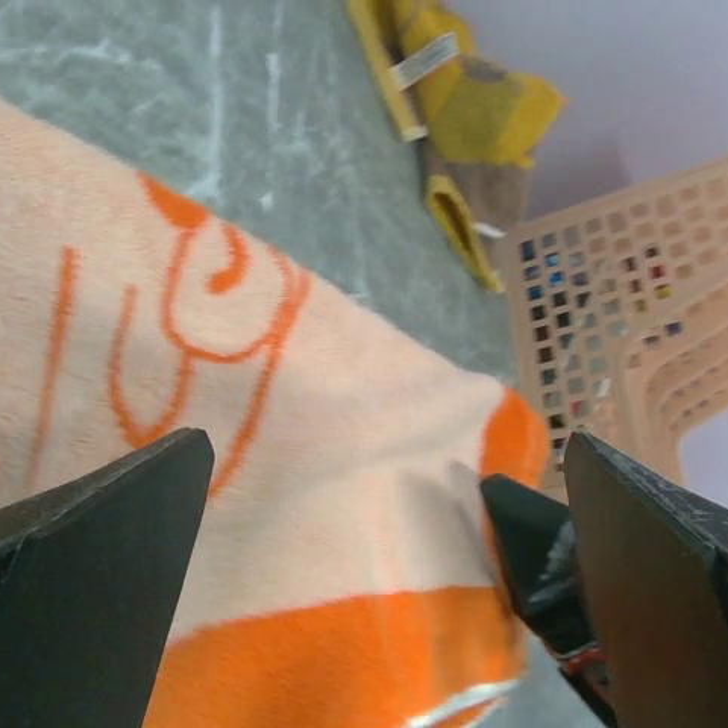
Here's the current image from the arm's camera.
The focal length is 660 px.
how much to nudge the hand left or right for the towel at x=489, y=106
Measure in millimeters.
Right: 57mm
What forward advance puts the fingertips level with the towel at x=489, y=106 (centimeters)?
34.1cm
